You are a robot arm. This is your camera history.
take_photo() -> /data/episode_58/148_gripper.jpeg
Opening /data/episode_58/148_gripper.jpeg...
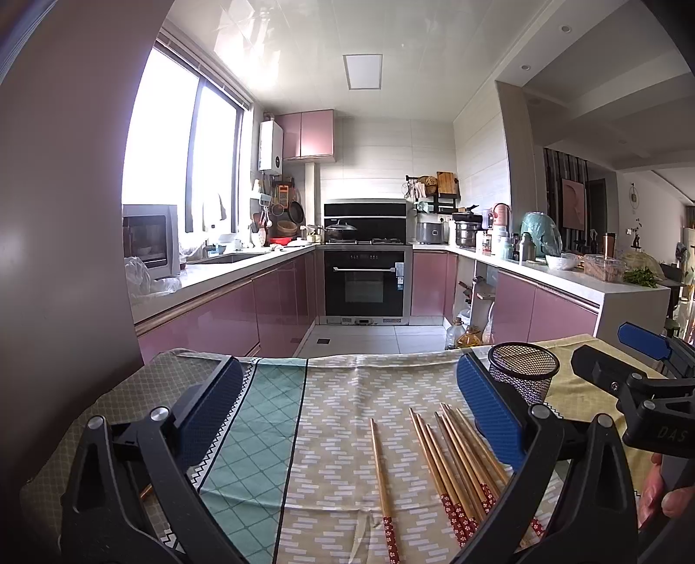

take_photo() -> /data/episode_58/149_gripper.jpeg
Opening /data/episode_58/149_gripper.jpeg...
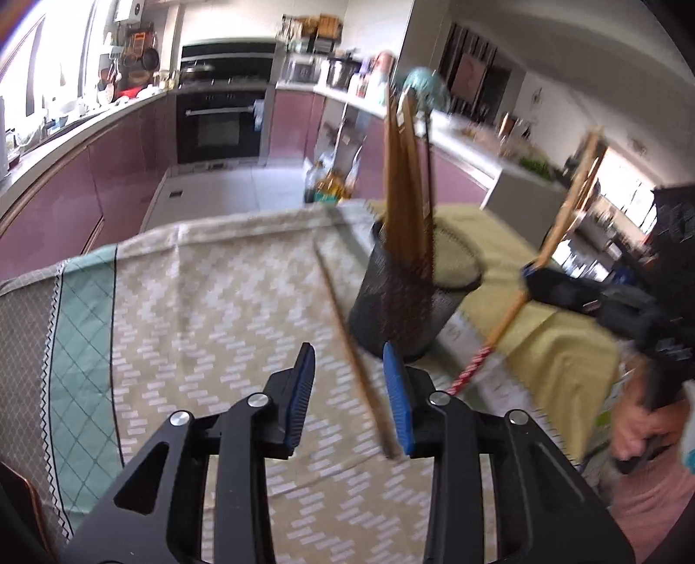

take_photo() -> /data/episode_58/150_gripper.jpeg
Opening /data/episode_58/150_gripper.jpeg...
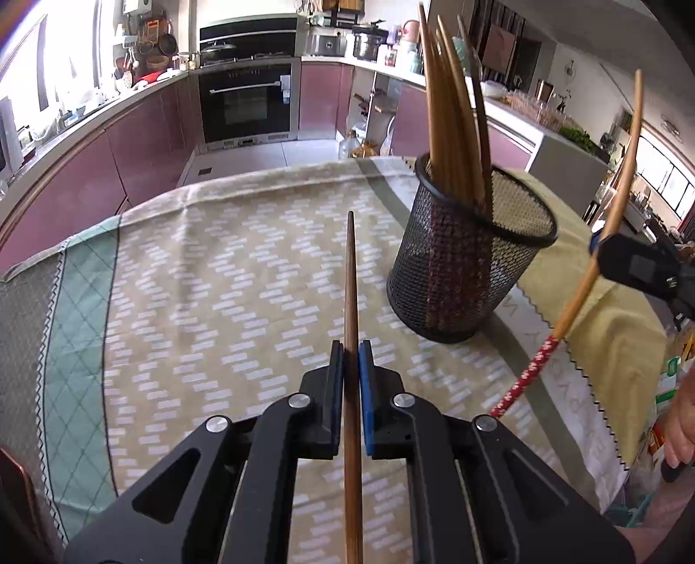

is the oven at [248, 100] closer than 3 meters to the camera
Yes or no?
Yes
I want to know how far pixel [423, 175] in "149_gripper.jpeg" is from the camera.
0.20 meters
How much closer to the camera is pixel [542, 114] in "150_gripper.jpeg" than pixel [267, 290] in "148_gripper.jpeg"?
0.74 meters
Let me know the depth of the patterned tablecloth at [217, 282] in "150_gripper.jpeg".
0.18 meters
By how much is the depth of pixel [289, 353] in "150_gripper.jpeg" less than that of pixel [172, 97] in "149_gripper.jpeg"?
1.18 meters
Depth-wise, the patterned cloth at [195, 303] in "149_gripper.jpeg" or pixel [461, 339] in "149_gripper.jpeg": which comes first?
The patterned cloth at [195, 303] in "149_gripper.jpeg"
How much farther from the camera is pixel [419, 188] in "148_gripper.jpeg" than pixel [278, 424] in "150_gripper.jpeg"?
2.66 meters
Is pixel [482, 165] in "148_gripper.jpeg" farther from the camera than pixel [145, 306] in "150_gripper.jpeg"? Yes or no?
Yes
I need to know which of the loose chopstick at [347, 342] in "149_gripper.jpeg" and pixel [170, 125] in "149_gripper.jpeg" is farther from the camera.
Pixel [170, 125] in "149_gripper.jpeg"
